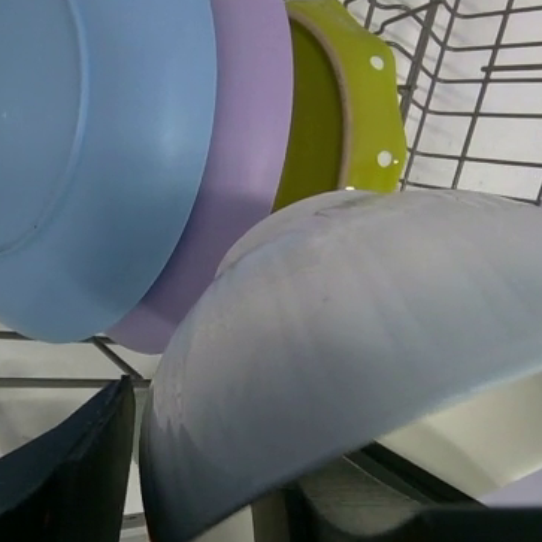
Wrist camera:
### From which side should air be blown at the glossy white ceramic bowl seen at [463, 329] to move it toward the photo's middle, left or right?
right

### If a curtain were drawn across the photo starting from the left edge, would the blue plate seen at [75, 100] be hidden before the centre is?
yes

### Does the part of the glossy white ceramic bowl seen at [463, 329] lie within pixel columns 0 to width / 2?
no

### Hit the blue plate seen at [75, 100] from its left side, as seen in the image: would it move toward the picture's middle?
yes

